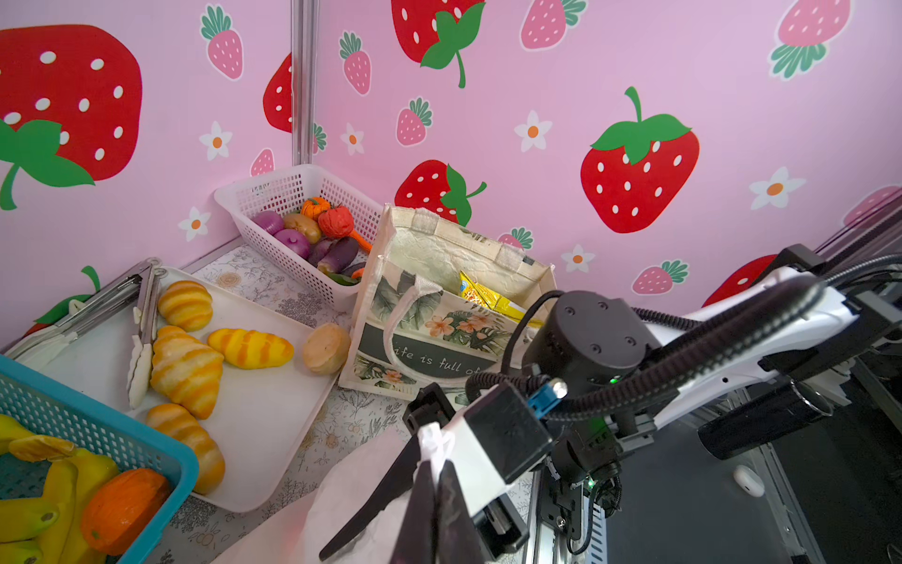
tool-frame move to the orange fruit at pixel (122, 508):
Left by 298 mm, then down by 216 mm, then forward by 125 mm
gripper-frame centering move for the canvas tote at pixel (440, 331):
Right by 8 mm, then down by 155 mm
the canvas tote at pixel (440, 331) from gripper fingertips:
354 mm
